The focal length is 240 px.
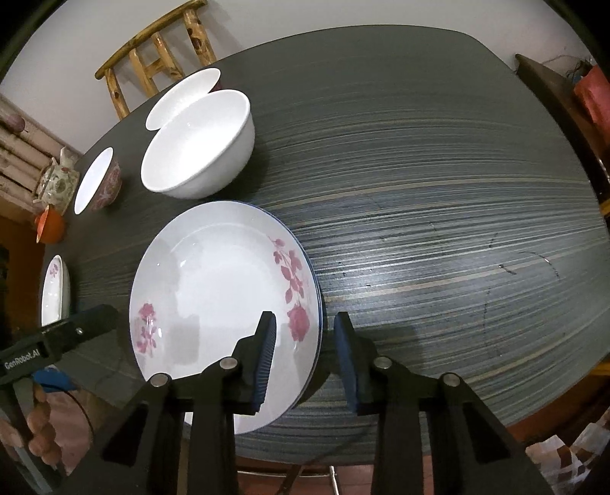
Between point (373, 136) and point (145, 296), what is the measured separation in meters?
0.23

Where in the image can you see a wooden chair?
(160, 57)

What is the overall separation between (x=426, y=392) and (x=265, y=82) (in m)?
0.33

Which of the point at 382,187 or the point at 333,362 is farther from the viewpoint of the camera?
the point at 382,187

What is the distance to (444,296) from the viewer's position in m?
0.13

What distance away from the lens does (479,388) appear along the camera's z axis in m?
0.11

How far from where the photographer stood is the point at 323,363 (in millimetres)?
140

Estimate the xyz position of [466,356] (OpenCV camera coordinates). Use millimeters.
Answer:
(104, 64, 119)

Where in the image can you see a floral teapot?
(57, 183)

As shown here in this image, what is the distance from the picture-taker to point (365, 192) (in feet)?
0.54

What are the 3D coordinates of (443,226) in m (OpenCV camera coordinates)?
(0.095, -0.022, 0.144)

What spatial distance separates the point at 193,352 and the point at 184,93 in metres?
0.29

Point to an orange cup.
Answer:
[52,227]

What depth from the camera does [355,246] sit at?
0.509 ft

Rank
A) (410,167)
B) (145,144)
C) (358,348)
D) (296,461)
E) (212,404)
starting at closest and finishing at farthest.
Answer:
(212,404), (358,348), (296,461), (410,167), (145,144)

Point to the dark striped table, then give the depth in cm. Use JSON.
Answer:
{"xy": [439, 190], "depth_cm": 15.1}

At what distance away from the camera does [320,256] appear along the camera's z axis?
0.520ft

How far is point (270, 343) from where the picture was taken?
10.0cm

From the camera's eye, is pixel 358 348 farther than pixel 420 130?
No

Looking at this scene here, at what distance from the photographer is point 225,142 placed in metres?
0.18

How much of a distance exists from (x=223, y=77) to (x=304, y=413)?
421mm
